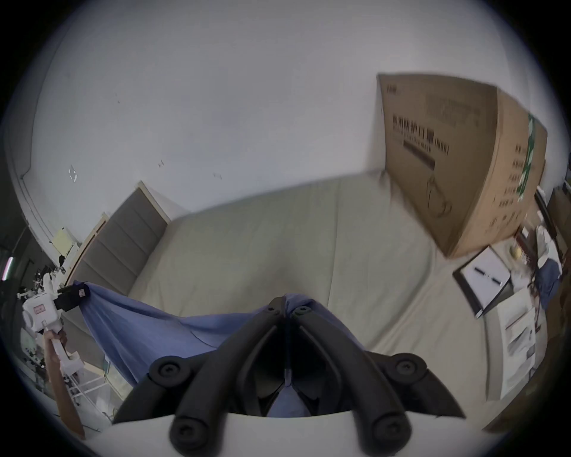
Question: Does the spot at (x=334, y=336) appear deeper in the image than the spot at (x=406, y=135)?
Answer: No.

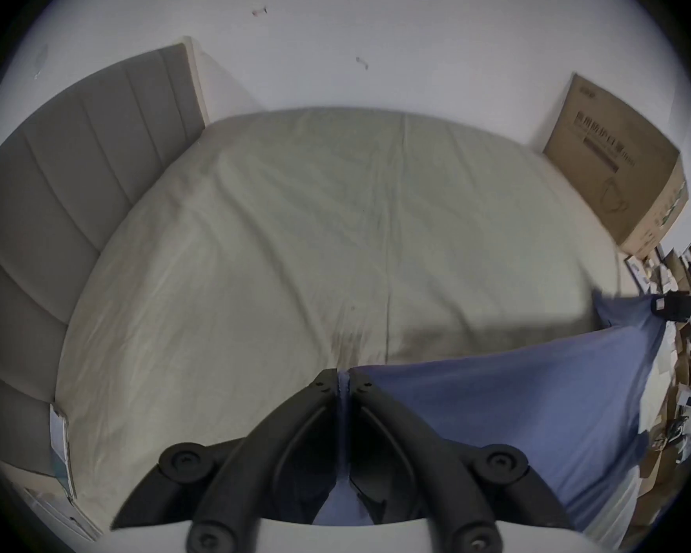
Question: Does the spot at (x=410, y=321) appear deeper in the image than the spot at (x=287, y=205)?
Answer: No.

